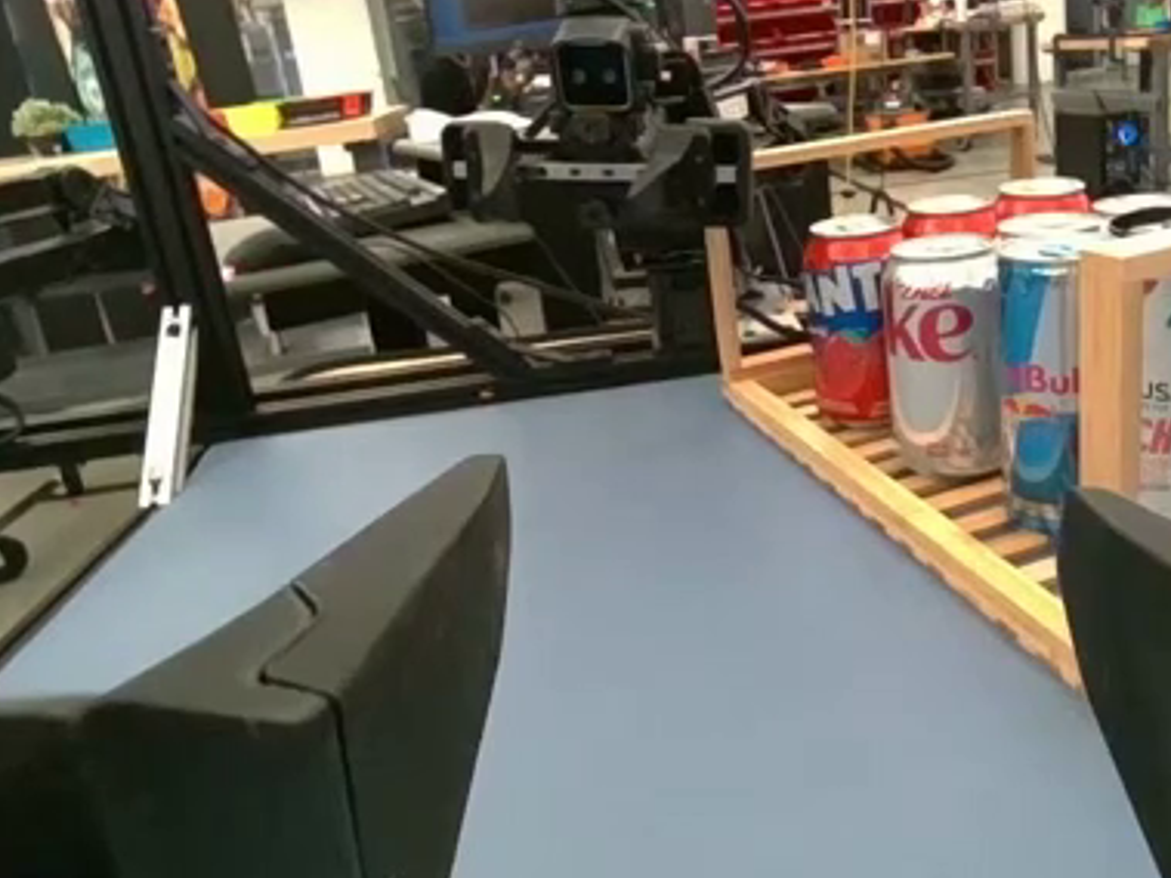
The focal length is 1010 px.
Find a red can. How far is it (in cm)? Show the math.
Position in the image: (851, 242)
Edge pixels: (840, 422), (854, 215)
Size in the image = √((854 − 840)² + (422 − 215)²) = 207 px
Actual size ≈ 12.6 cm
Distance from the camera = focal length × actual size ÷ size in the image = 1010 × 12.6 ÷ 207 = 61.5 cm
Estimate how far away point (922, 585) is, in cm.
45.2
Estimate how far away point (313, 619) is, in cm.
6.5
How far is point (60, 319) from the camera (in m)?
3.185
